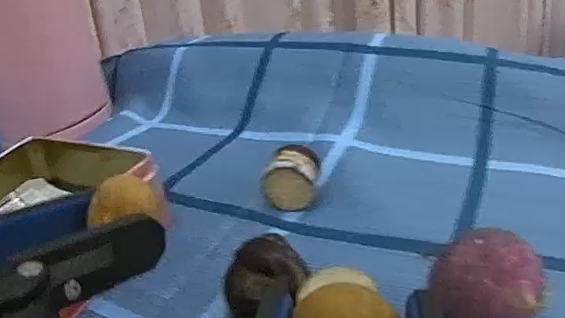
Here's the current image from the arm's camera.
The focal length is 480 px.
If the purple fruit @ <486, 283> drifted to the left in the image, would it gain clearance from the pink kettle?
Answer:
no
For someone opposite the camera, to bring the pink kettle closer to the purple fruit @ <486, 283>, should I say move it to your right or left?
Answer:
left
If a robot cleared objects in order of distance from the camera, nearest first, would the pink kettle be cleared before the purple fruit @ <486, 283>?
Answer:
no
